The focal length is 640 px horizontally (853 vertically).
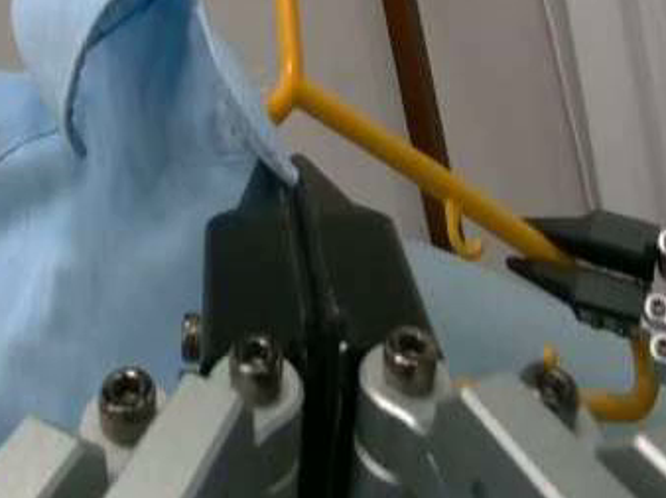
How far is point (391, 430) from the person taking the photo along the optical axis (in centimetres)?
10.2

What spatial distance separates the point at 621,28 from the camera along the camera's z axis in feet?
3.80

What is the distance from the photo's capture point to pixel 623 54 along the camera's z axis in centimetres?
117.0

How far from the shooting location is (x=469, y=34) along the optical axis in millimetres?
1110

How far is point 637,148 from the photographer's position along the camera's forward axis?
1.20m

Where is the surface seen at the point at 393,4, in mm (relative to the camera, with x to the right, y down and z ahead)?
(86, -276, 971)

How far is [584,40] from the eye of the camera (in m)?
1.21

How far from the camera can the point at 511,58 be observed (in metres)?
1.17

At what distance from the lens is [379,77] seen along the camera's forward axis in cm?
96.9

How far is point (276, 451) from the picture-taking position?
0.10m
